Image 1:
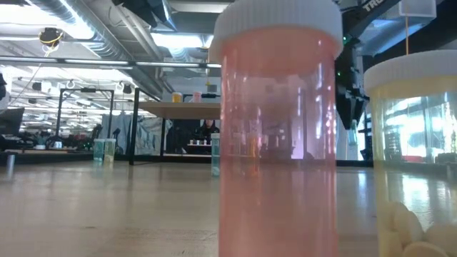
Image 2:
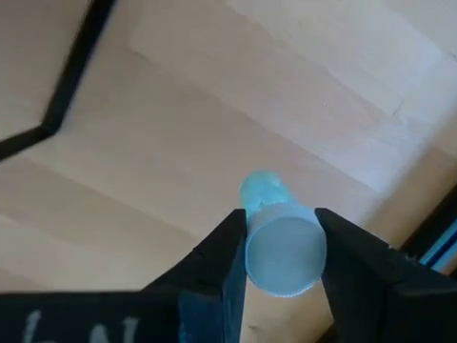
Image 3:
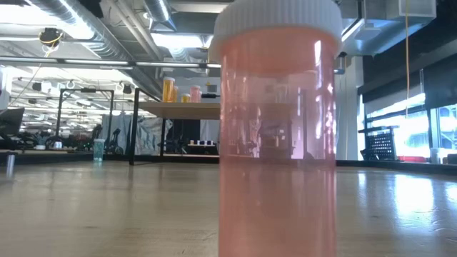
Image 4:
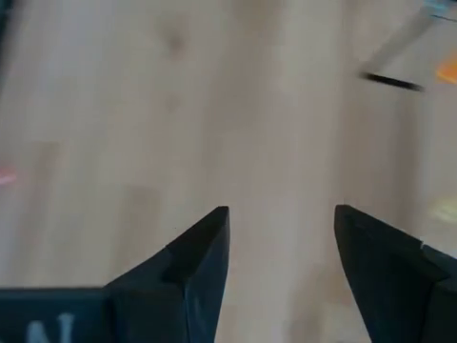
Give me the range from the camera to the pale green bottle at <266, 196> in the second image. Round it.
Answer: 12 centimeters, roughly.
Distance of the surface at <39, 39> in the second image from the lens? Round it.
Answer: Its depth is about 18 centimeters.
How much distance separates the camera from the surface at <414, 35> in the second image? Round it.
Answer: Roughly 17 centimeters from the viewpoint.
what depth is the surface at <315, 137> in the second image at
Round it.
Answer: That's 19 centimeters.
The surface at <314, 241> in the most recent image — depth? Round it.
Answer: 42 centimeters from the camera.
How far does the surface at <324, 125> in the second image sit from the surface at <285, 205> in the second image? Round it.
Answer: Looks like 12 centimeters.
